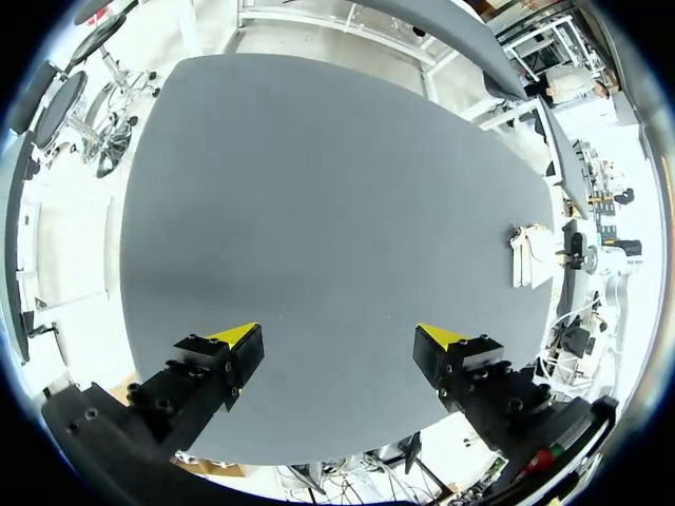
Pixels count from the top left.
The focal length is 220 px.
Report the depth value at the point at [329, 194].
0.280 meters

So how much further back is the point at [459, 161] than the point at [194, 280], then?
0.133 meters

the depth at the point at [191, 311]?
0.224 meters

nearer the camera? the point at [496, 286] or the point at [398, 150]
the point at [398, 150]

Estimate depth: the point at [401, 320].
0.313 meters

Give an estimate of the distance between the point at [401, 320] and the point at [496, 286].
0.268 meters

